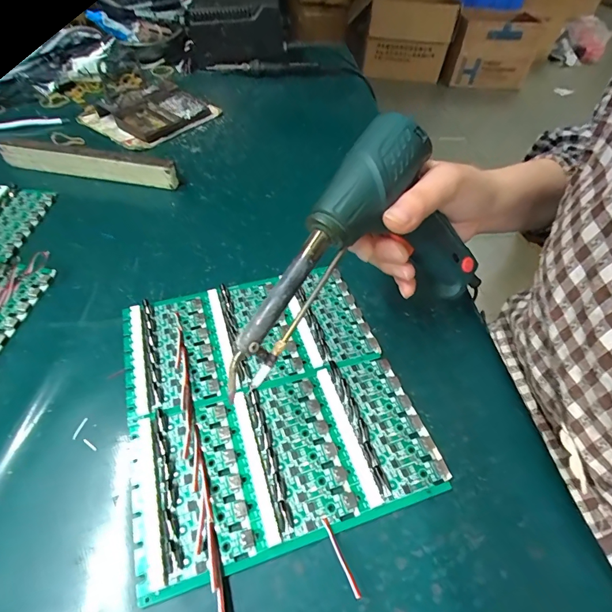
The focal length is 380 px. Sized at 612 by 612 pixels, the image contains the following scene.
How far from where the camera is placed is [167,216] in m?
0.41

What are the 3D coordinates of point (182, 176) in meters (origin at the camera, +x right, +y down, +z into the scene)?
(-0.145, -0.153, 0.453)

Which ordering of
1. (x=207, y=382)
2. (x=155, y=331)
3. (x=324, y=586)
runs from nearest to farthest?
(x=324, y=586), (x=207, y=382), (x=155, y=331)

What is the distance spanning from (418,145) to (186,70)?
541 mm

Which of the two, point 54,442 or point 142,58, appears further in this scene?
point 142,58

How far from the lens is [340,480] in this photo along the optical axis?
9.51 inches

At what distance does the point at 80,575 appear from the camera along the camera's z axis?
0.683 ft

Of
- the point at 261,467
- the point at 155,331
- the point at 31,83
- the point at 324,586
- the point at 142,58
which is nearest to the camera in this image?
the point at 324,586

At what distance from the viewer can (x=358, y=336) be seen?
0.31m

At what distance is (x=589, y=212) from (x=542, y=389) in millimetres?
120

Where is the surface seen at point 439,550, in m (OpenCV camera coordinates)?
(0.077, 0.141, 0.222)

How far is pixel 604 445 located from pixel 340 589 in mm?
161

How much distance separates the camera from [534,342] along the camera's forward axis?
26.1cm

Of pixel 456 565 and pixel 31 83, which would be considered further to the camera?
pixel 31 83

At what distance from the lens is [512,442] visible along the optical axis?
26.3 cm

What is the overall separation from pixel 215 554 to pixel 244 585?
0.073 ft

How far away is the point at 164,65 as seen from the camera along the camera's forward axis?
0.64 metres

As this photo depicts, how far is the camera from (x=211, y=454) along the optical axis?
0.25m

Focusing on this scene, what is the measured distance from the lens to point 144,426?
10.07 inches

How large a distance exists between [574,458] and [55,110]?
694 mm

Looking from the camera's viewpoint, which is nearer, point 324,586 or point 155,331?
point 324,586

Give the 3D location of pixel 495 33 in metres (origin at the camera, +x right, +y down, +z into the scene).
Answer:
(1.001, -1.439, 2.025)

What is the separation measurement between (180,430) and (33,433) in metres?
0.10
